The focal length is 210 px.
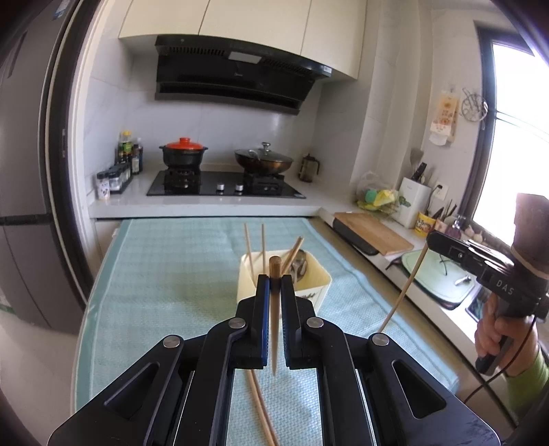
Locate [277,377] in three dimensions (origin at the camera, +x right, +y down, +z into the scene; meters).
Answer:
(0.008, 0.270, 0.312)

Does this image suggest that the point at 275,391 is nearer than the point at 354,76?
Yes

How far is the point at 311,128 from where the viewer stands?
1382 millimetres

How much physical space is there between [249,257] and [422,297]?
514mm

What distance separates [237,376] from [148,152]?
125.2 centimetres

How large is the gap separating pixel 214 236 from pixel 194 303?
1.001 feet

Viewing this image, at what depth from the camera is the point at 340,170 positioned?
1.161 meters

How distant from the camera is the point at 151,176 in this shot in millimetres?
991

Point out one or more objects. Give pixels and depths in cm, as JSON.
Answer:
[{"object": "cream utensil holder", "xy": [316, 292], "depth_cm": 37.8}, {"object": "counter", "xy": [165, 274], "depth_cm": 49.1}, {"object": "chopstick", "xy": [275, 309], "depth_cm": 11.8}]

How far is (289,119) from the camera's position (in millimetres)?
1300

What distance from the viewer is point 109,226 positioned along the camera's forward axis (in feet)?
2.184

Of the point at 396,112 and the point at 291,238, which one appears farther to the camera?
the point at 396,112

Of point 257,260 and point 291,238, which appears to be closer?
point 257,260

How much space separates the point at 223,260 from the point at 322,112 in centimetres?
121.1

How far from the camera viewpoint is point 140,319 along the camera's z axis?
35.1 cm

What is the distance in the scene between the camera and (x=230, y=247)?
669 mm

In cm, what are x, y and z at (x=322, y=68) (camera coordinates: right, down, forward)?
(25.5, -82.1, 85.0)

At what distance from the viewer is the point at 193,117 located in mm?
1083
